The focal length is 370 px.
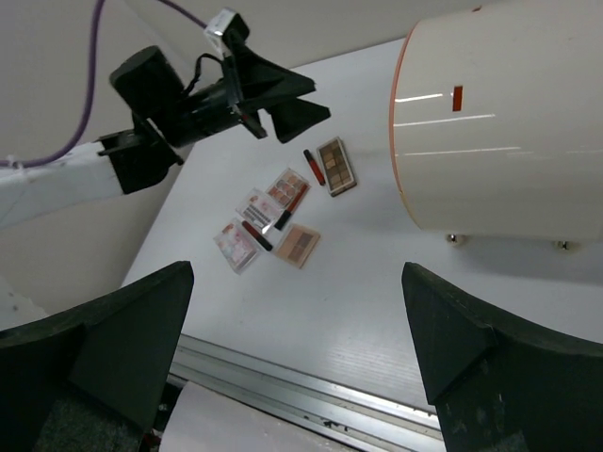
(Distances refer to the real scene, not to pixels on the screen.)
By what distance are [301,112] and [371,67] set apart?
1.319 feet

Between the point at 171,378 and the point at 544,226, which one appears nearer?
the point at 544,226

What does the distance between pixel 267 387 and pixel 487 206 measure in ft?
1.322

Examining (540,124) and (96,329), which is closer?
(96,329)

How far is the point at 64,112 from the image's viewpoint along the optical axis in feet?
2.689

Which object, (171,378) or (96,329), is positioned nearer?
(96,329)

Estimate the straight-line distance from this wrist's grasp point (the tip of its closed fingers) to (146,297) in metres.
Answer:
0.058

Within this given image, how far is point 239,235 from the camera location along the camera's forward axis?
0.727 metres

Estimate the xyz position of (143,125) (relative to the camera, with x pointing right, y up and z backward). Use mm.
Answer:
(-191, 112, -421)

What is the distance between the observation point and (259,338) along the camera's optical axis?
593 millimetres

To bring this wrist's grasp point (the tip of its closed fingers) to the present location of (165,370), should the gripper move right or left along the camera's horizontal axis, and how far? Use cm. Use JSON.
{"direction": "left", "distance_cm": 4.3}

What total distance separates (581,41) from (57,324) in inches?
13.84

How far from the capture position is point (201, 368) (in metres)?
0.627

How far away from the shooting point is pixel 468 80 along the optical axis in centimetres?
30.5

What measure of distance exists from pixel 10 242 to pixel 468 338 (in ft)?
3.006

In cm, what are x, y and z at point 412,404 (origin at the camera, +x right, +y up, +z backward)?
(12.1, -21.4, -43.3)

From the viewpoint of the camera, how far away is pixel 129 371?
0.100 m

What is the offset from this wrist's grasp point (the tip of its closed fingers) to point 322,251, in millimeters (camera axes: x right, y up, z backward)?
(27, -28, -464)

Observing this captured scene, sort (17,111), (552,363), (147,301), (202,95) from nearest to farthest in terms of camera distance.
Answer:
1. (552,363)
2. (147,301)
3. (202,95)
4. (17,111)

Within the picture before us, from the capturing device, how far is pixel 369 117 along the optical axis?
71.7 cm

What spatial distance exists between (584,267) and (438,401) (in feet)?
1.336

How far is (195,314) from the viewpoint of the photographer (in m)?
0.694

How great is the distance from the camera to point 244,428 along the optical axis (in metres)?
0.517

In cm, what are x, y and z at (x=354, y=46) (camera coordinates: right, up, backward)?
(10.4, 41.1, -85.6)

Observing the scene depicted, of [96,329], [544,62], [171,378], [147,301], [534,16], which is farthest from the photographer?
[171,378]

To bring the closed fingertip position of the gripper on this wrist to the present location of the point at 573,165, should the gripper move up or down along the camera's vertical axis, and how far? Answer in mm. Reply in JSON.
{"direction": "up", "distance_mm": 63}

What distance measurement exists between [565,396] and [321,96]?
2.759 ft
